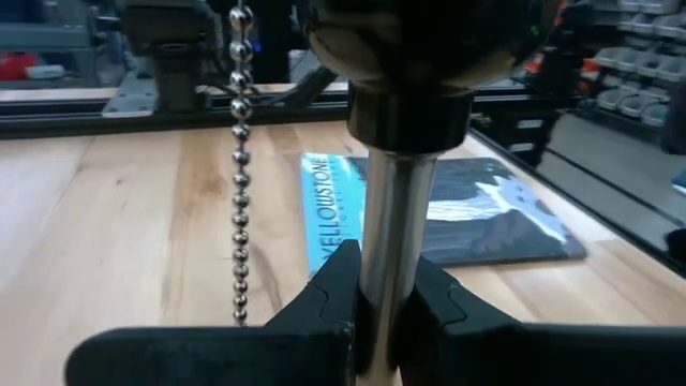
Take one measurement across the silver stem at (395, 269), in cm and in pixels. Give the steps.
Physical size ≈ 1.1 cm
Endpoints: (362, 266), (415, 272)
Size in the image = √((415 - 362)² + (272 - 266)²) = 53 px
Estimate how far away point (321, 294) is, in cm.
6.8
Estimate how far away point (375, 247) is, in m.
0.067
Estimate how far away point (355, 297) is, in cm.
6.8
